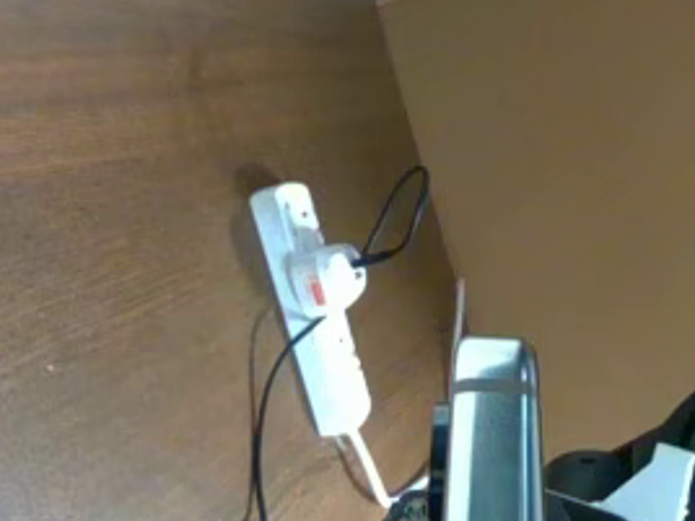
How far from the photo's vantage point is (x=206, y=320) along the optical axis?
604 millimetres

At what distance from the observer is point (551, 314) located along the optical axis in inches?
39.91

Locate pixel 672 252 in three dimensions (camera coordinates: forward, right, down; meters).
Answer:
(0.934, 0.378, -0.009)

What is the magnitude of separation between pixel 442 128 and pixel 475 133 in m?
0.04

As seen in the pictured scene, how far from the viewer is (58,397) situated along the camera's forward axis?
47.9 centimetres

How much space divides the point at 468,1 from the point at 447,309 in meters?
0.37

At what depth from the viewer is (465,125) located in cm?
101.5

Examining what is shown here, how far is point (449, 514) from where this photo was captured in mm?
76

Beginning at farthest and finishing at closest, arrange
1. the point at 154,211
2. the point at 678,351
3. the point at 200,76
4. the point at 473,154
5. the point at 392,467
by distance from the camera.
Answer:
the point at 473,154 → the point at 678,351 → the point at 392,467 → the point at 200,76 → the point at 154,211

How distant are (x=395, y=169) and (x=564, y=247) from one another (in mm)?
223

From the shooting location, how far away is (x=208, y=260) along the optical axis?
2.041 feet

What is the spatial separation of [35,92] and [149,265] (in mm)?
124

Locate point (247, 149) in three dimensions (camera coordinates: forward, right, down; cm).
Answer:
(70.0, -7.7, -9.0)

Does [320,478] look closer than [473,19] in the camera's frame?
Yes

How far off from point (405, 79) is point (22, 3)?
1.923 ft

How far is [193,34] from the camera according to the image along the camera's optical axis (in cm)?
66.3

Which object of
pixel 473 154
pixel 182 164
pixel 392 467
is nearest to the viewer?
pixel 182 164

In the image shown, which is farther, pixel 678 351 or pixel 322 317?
pixel 678 351

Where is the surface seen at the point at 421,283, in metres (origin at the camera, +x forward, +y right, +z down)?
(0.959, 0.086, 0.026)

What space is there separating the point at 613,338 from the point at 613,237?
12.4cm

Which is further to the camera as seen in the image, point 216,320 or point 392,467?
point 392,467

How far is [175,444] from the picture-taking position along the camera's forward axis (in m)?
0.55

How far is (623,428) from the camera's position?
99.6 cm
